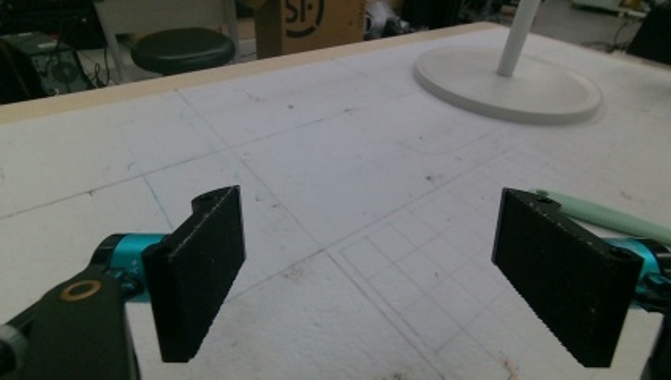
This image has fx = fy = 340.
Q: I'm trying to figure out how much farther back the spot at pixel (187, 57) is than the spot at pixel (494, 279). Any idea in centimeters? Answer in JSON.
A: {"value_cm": 82.5}
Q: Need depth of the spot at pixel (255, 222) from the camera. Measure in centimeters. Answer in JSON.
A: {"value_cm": 21.5}
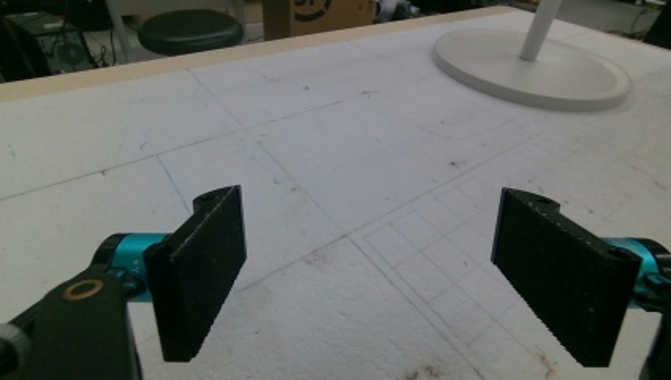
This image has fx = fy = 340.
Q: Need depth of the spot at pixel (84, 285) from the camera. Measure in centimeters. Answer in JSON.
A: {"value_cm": 6.5}
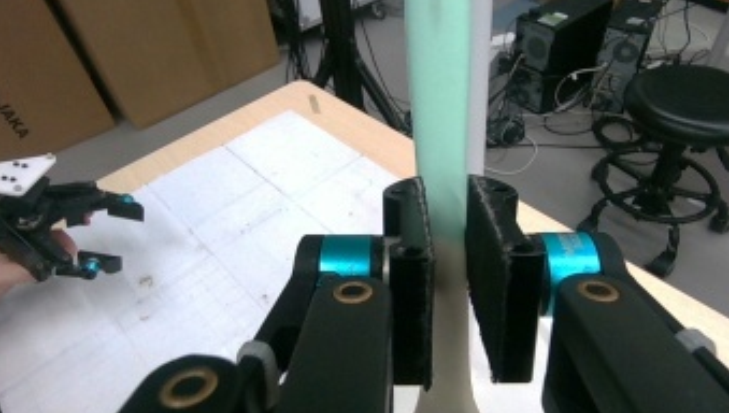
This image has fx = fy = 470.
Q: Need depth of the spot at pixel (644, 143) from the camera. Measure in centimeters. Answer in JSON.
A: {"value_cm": 149.9}
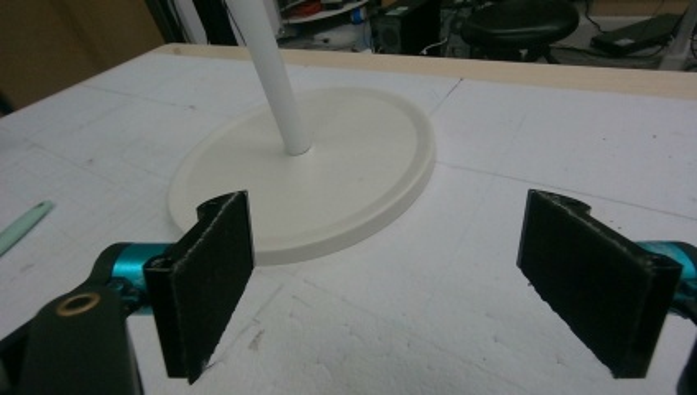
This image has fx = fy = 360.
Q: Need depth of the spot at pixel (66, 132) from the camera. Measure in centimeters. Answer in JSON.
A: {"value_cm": 43.9}
